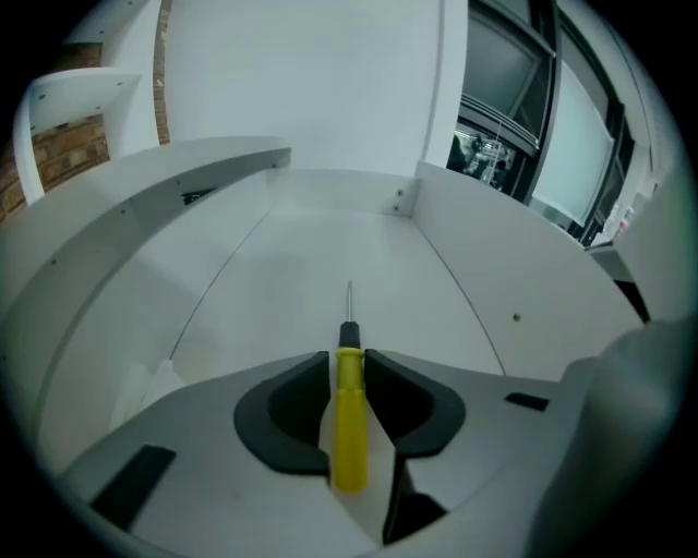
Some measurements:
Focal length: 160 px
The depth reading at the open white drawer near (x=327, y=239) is 22.5 cm.
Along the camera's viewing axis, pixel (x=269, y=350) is 10.9 cm out.
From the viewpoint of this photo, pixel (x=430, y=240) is 24.5 cm away.
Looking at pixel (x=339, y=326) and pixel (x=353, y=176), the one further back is pixel (x=353, y=176).
